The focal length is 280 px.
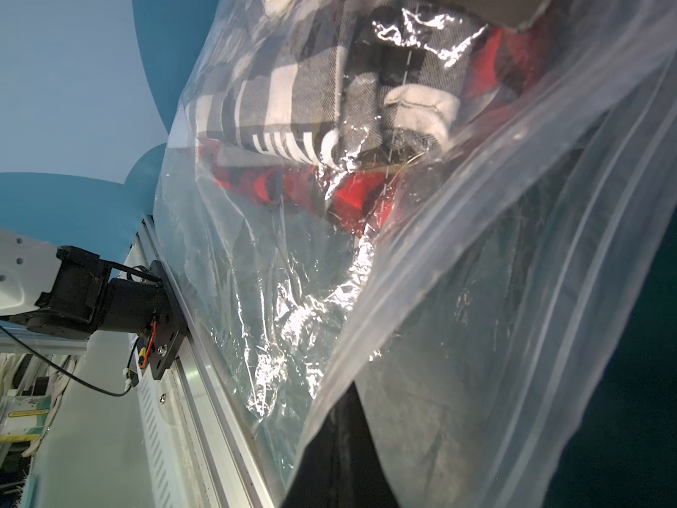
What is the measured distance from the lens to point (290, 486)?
64mm

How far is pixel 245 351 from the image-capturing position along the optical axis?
0.835 ft

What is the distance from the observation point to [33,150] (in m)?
0.505

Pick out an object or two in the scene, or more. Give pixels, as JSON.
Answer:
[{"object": "red cloth", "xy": [357, 197]}, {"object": "shirt", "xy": [300, 101]}]

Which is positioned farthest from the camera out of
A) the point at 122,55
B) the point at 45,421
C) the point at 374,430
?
the point at 45,421

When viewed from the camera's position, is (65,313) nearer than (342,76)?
No

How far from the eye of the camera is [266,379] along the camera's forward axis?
8.91 inches

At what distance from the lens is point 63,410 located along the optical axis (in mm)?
593

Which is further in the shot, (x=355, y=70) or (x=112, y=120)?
(x=112, y=120)

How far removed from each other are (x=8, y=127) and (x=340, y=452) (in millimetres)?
752

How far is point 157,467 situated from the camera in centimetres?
29.7

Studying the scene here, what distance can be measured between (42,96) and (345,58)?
2.219 feet

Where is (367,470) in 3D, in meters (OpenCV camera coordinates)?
(0.006, 0.044, 0.064)

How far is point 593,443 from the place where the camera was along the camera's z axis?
0.108 meters

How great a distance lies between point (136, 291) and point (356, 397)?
40.0cm

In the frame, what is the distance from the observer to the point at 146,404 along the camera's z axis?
35.4 centimetres

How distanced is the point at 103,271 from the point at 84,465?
297mm

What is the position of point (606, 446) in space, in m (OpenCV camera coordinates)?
(0.095, 0.064, 0.106)
